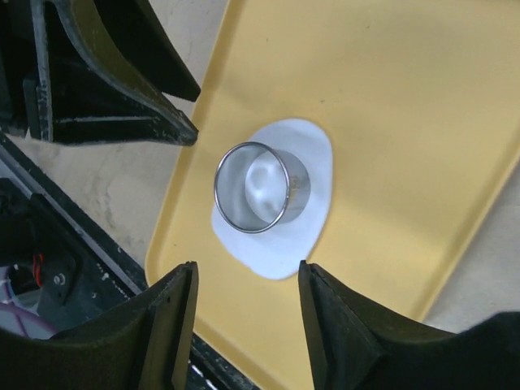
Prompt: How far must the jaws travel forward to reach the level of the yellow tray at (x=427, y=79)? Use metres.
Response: 0.116 m.

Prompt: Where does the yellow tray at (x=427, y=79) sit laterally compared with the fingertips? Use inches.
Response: Right: 4.2 in.

